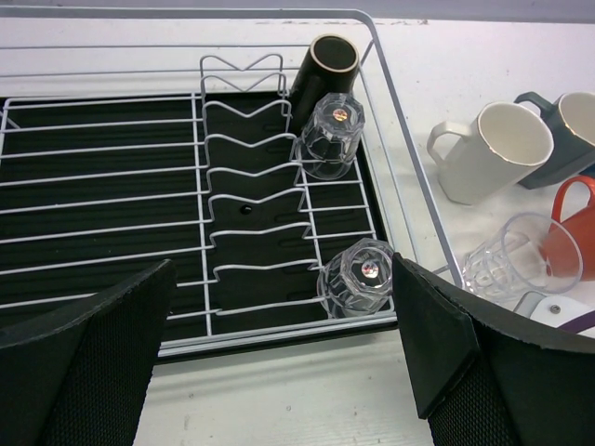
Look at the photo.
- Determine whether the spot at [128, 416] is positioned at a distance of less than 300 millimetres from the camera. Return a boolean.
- True
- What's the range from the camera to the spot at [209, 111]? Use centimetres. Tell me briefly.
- From the viewpoint of this photo, the spot at [209, 111] is 43.8 centimetres away.
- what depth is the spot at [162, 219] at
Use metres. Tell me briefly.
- In camera coordinates, the spot at [162, 219] has a depth of 0.372 metres.
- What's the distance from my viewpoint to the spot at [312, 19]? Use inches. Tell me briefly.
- The camera is separated from the spot at [312, 19] by 22.6 inches.
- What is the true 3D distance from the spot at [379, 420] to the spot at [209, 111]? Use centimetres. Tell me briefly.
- The straight-line distance between the spot at [379, 420] and the spot at [209, 111] is 38.8 centimetres.
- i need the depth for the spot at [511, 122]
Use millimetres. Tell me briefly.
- The spot at [511, 122] lies at roughly 399 millimetres from the camera.
